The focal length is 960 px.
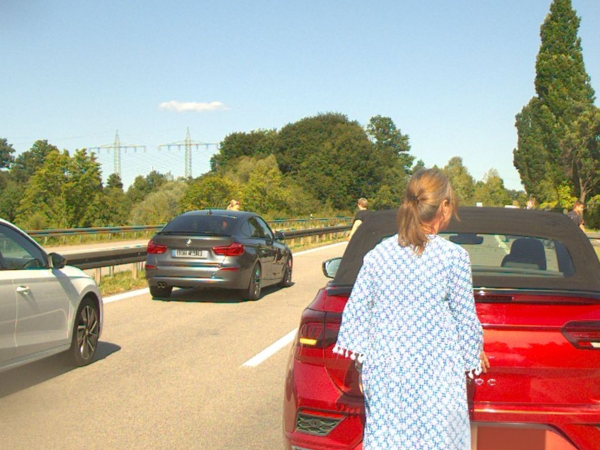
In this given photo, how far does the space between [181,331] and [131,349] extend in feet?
5.34

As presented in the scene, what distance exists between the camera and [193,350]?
34.4 ft

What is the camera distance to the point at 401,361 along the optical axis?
3.52m

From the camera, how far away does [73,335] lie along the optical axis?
906 centimetres

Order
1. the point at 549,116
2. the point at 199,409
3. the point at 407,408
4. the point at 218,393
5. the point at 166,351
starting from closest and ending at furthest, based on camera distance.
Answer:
the point at 407,408 → the point at 199,409 → the point at 218,393 → the point at 166,351 → the point at 549,116

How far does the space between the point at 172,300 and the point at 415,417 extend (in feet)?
41.7

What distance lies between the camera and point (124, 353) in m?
10.2

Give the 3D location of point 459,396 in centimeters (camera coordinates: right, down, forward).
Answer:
(67, 69, 401)

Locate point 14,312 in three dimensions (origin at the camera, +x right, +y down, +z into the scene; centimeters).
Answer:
(-231, 67, 785)

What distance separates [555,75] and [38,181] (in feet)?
126

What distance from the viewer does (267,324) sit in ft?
42.0

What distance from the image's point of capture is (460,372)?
11.7 ft

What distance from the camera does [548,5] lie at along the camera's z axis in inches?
2382

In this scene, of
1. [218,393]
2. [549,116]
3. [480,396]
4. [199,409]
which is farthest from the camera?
[549,116]

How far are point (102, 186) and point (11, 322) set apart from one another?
68.1 metres

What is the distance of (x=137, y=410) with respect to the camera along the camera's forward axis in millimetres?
7394

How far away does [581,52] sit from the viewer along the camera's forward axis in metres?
60.0

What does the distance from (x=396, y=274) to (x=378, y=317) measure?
0.61 feet

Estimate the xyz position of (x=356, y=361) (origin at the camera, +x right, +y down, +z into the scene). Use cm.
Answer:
(24, 54, 400)

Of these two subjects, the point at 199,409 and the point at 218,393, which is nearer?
the point at 199,409

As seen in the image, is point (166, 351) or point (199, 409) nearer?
point (199, 409)

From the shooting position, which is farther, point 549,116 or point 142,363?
point 549,116

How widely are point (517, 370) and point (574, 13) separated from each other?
197 ft
